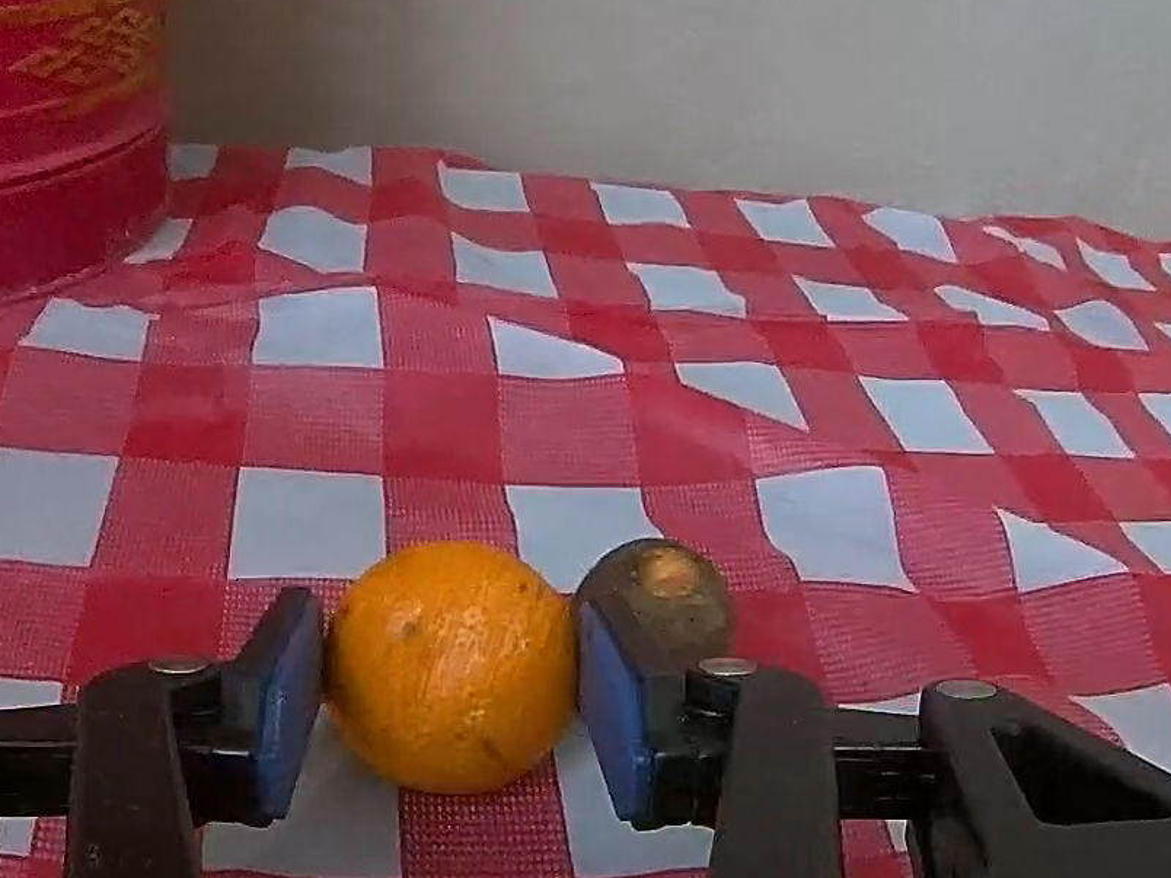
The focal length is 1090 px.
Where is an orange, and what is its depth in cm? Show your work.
Position in the image: (452, 650)
Edges: (450, 542), (450, 792)
Size in the image = 792 - 542 = 250 px
Real size ≈ 3.6 cm
Distance from the camera = focal length × real size / size in the image = 1090 × 3.6 / 250 = 15.7 cm
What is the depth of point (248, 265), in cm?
28.2
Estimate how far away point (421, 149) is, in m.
0.38
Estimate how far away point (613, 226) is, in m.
0.35
